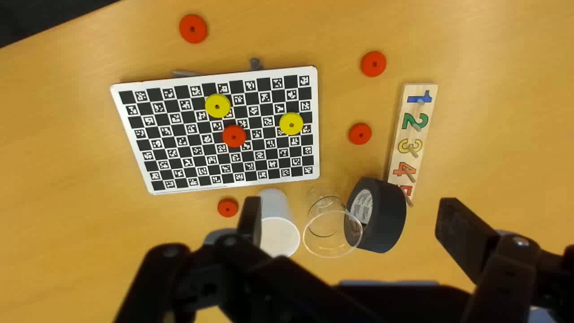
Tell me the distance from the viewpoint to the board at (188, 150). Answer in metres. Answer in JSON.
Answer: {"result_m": 0.533}
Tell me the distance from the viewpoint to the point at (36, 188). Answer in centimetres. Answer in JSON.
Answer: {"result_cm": 56.3}
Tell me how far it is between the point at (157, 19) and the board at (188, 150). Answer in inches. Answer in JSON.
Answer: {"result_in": 7.6}
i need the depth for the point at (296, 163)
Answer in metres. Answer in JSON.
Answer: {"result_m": 0.563}
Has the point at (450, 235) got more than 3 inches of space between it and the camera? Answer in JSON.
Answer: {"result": true}
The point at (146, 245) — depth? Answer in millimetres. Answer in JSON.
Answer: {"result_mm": 637}
